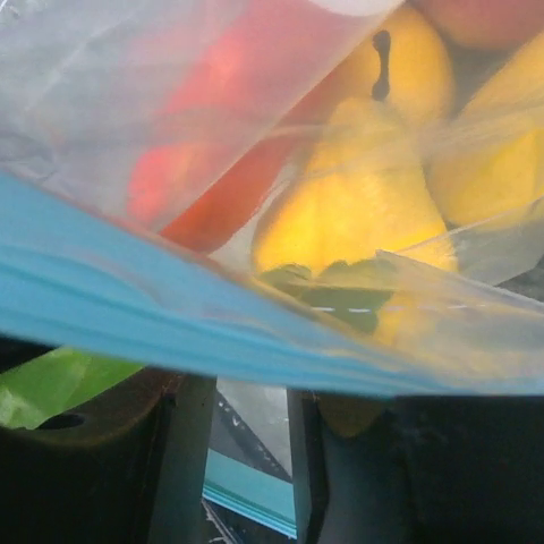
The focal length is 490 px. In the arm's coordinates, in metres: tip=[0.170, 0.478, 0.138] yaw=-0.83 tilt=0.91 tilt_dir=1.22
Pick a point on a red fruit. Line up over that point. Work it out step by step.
Red fruit: pixel (484, 23)
Spot straight below the gripper: (381, 287)
Gap right in the image ~ 0.046 m
Gap up in the image ~ 0.120 m
Image right, in the arm's axes = (cos(yaw), sin(yaw)) = (cos(-0.83), sin(-0.83)) = (0.675, -0.738)
Image up, in the arm's axes = (-sin(yaw), cos(yaw)) = (0.738, 0.675)
Move = gap right * image right + gap up * image up = 0.046 * (0.675, -0.738) + 0.120 * (0.738, 0.675) = (0.120, 0.047) m
Target = tip + move = (0.170, 0.478) + (0.120, 0.047) = (0.290, 0.525) m
Distance to move = sqrt(0.120**2 + 0.047**2) = 0.129 m
Lined up before moving (within 0.02 m)? 0.129 >= 0.02, so no
